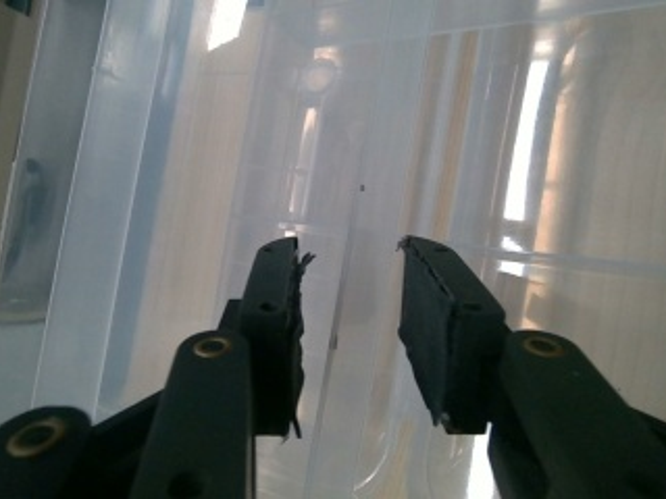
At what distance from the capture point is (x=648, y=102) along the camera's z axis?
9.59 inches

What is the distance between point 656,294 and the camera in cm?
22.9

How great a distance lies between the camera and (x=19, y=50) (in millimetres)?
1135

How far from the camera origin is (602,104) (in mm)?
253

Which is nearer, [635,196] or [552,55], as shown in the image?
[635,196]

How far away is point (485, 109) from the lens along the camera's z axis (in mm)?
279

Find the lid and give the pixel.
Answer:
[354,156]

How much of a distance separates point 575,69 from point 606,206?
82mm

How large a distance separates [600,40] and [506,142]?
0.07 meters

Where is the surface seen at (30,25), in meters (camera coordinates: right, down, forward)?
(-0.810, -0.599, 1.152)

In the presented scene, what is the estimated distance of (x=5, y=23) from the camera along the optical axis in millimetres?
1102

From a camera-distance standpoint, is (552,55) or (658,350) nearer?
(658,350)

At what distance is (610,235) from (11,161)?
1365 mm

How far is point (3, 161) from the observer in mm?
1127

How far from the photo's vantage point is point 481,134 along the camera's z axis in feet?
0.91

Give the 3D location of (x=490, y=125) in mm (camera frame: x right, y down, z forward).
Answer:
(94, -74, 277)

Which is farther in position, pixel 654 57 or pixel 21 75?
pixel 21 75
